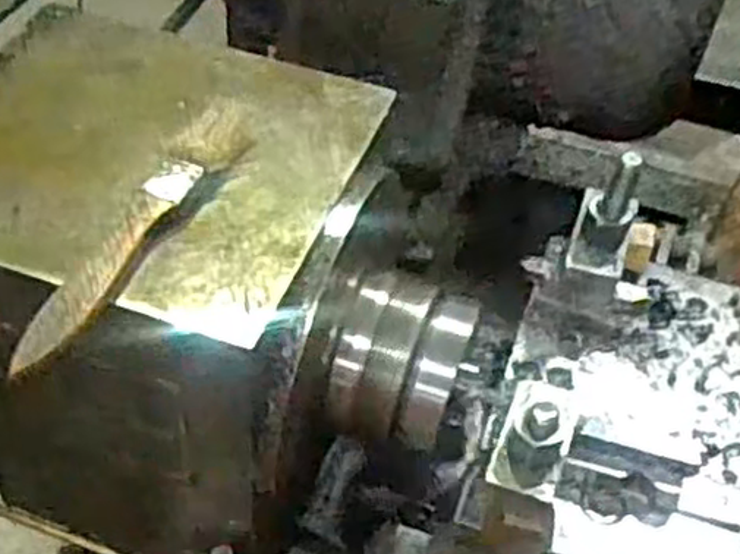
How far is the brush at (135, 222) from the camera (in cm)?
36.3
